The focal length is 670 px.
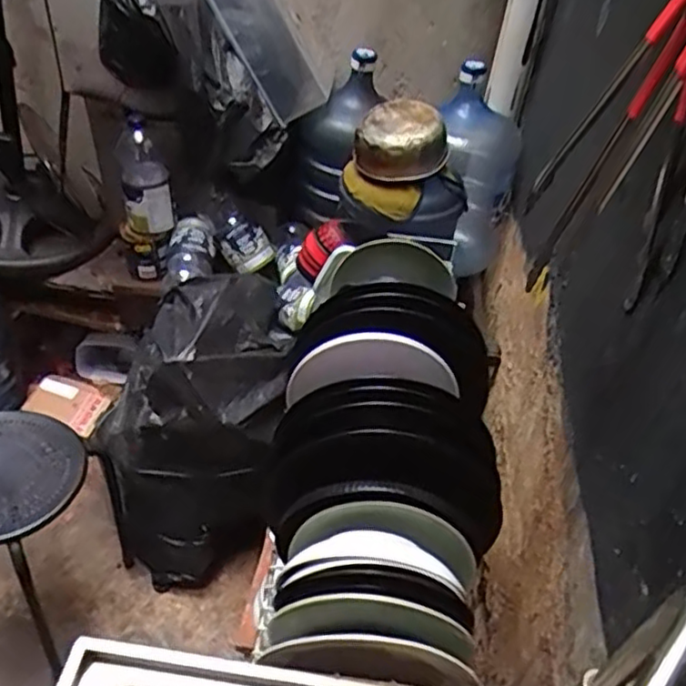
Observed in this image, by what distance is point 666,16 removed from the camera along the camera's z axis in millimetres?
565

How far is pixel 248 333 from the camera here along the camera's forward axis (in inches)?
52.37

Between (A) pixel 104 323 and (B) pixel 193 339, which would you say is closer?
(B) pixel 193 339

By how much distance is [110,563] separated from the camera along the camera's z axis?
150.4 centimetres

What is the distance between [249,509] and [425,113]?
806 millimetres

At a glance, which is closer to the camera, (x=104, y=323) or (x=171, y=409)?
(x=171, y=409)

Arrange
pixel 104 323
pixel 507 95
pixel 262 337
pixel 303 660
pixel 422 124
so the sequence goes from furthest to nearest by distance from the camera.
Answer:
pixel 104 323
pixel 507 95
pixel 262 337
pixel 422 124
pixel 303 660

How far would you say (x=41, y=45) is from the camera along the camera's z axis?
169.7 cm

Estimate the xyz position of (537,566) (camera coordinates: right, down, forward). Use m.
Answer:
(0.290, 0.333, 1.007)

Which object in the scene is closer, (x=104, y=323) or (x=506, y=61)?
(x=506, y=61)

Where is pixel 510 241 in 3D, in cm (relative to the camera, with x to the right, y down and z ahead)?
(38.0, -23.0, 152.6)

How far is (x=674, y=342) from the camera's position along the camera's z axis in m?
0.677

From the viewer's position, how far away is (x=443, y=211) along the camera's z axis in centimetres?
133.0

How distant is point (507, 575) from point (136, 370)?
77.2 centimetres

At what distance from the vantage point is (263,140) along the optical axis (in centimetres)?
142.5

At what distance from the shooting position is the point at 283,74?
4.812 ft

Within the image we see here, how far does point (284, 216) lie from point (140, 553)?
32.93 inches

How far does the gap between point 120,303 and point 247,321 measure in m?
0.468

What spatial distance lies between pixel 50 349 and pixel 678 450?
5.100 feet

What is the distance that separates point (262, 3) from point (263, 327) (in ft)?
2.208

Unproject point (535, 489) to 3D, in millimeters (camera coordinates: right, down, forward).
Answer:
(312, 238, 1094)

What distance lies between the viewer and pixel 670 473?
2.259 feet

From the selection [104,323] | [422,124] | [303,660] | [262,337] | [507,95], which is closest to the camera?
[303,660]
